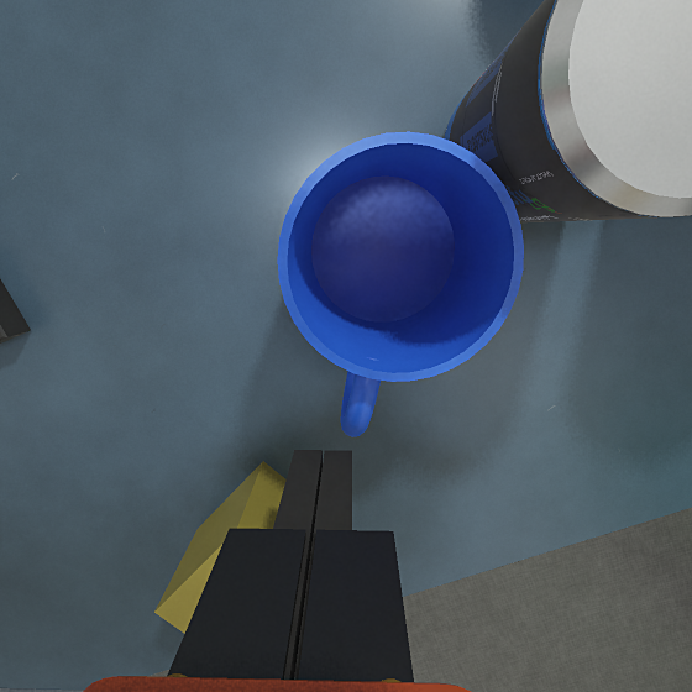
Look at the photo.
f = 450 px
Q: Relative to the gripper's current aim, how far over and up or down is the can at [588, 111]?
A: right by 0.062 m, up by 0.110 m
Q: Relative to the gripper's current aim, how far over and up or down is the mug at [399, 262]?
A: right by 0.034 m, up by 0.071 m
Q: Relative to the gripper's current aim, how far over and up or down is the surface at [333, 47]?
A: right by 0.002 m, up by 0.166 m
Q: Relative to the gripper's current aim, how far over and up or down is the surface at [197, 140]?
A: left by 0.063 m, up by 0.128 m
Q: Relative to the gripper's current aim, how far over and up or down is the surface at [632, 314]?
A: right by 0.153 m, up by 0.045 m
